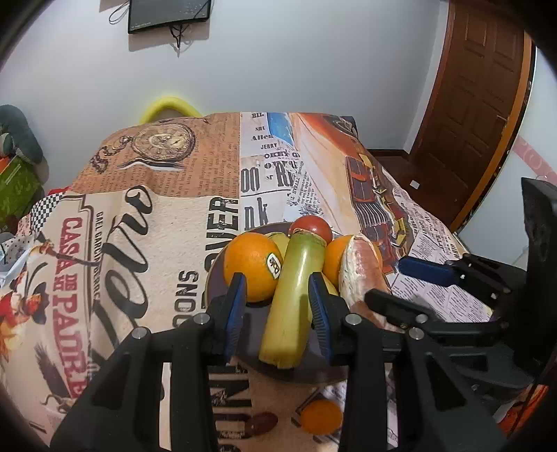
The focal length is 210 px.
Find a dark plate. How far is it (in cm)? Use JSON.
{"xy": [314, 371], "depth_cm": 14.3}
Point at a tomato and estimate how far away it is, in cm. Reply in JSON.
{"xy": [312, 223], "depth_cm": 22.8}
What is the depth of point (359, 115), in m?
1.396
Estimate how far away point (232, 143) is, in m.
0.391
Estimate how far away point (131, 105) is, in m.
0.783
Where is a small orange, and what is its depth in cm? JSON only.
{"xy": [252, 255], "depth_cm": 16.8}
